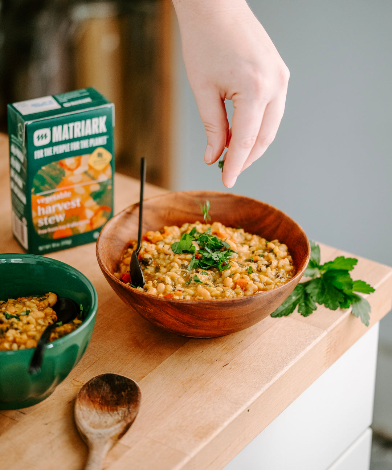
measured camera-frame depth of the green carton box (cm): 76
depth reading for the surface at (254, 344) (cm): 67
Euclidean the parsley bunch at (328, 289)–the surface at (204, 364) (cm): 15
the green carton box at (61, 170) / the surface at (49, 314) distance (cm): 19
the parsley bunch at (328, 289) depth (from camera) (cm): 73
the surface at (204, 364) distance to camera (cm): 65
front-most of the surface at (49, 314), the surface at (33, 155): surface at (49, 314)
